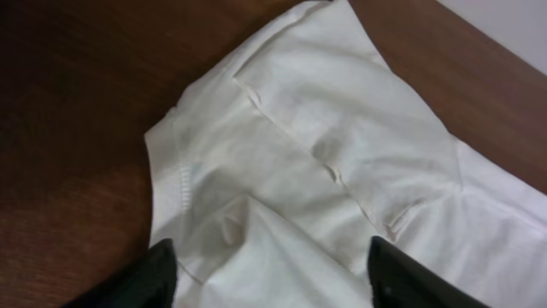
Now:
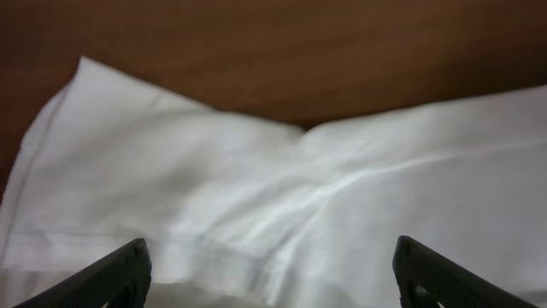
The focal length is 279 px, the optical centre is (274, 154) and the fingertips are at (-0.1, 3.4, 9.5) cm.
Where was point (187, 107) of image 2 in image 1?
[390, 73]
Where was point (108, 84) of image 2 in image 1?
[349, 21]
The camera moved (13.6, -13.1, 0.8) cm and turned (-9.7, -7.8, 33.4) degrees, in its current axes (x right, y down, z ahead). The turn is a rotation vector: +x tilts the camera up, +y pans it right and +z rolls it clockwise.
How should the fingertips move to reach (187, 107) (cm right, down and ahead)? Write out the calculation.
Same point in image 1: (390, 73)
Lens distortion: small
Without the rotation = (390, 73) rotated by (9.7, 7.8, -33.4) degrees = (358, -57)
Parallax in x = 358 − 187 = 171 px
Pixels from centre = 358 − 274 = 84 px
Depth = (focal length × move right − pixels from centre × move ahead) / parallax = (279 × 13.6 − 84 × 0.8) / 171 = (3794.4 − 67.2) / 171 = 3727.2 / 171 = 21.8 cm
Right of the camera = (x − centre x) × depth / focal length = (187 − 274) × 21.8 / 279 = -6.8 cm
Down from the camera = (y − centre y) × depth / focal length = (107 − 154) × 21.8 / 279 = -3.7 cm
Offset = (right, down, depth) − fingertips = (-6.8, -3.7, 21.8) − (-0.1, 3.4, 9.5) = (-6.7, -7.1, 12.3) cm
Is that point where the fingertips would close? no
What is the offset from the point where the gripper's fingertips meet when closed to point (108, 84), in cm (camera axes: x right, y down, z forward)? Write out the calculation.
Same point in image 1: (349, 21)
Lens distortion: small
Without the rotation = (349, 21) rotated by (9.7, 7.8, -33.4) degrees = (286, -80)
Parallax in x = 286 − 108 = 178 px
Pixels from centre = 286 − 274 = 12 px
Depth = (focal length × move right − pixels from centre × move ahead) / parallax = (279 × 13.6 − 12 × 0.8) / 178 = (3794.4 − 9.6) / 178 = 3784.8 / 178 = 21.3 cm
Right of the camera ≈ -12.9 cm
Down from the camera ≈ -5.4 cm
Offset = (right, down, depth) − fingertips = (-12.9, -5.4, 21.3) − (-0.1, 3.4, 9.5) = (-12.8, -8.8, 11.8) cm
Is that point where the fingertips would close? no
